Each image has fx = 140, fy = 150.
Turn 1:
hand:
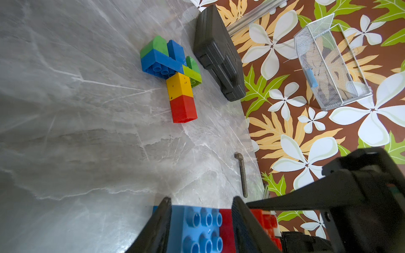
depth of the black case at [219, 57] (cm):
37.3
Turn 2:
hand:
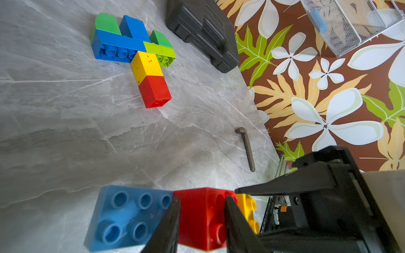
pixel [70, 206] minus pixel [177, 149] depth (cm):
-11.1
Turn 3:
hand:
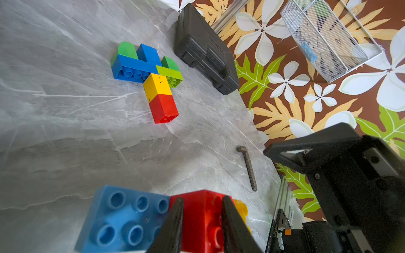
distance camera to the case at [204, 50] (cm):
37.2
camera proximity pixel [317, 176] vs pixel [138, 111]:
pixel [317, 176]
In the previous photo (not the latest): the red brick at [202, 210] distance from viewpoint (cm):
8.8
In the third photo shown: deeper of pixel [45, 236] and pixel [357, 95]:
pixel [357, 95]
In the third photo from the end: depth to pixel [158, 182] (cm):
19.6
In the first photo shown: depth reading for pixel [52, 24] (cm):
13.9
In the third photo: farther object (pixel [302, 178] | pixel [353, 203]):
pixel [302, 178]
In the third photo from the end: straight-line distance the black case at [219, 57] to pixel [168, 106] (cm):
21.1
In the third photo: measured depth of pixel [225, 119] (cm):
44.4
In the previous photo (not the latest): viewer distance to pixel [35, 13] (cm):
16.7
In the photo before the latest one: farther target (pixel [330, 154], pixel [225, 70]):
pixel [225, 70]
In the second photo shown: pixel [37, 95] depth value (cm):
14.7
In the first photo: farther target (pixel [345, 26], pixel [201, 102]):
pixel [345, 26]
